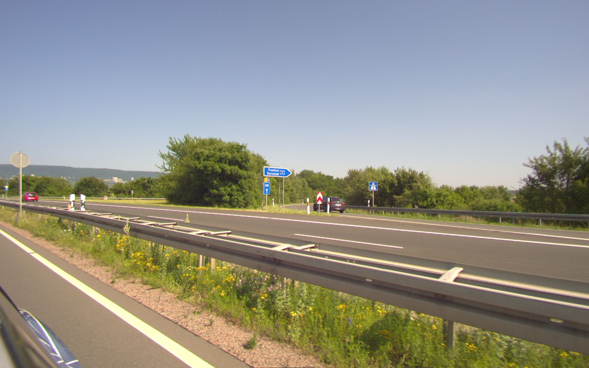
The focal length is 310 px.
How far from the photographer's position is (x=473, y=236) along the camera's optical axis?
10.6m

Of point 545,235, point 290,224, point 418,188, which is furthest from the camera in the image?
point 418,188

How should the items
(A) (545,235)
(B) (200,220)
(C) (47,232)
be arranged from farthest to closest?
1. (B) (200,220)
2. (A) (545,235)
3. (C) (47,232)

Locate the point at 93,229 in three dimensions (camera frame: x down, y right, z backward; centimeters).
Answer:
(133, -580, -903)

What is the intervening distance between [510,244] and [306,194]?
222ft

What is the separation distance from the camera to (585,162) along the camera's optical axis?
722 inches

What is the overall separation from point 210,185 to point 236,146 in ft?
15.7

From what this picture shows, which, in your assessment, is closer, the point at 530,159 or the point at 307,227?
the point at 307,227

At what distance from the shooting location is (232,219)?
57.1 ft

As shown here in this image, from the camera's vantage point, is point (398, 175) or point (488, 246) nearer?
point (488, 246)

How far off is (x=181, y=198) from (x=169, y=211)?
1242 cm

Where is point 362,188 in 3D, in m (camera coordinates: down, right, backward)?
(0.69, 9.13, -38.73)

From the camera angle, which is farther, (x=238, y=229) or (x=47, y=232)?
(x=238, y=229)

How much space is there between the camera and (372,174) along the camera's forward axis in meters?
39.6

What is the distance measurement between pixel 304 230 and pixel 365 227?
9.24 ft

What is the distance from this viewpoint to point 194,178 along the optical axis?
99.6 feet

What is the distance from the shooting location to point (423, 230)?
12.3 m

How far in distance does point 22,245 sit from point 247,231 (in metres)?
6.83

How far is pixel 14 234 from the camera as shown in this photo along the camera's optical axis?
34.2 feet

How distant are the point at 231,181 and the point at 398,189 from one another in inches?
713

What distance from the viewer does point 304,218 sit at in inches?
679

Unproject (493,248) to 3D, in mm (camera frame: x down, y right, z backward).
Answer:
(1765, 5638, -8486)

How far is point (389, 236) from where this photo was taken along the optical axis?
10630 mm
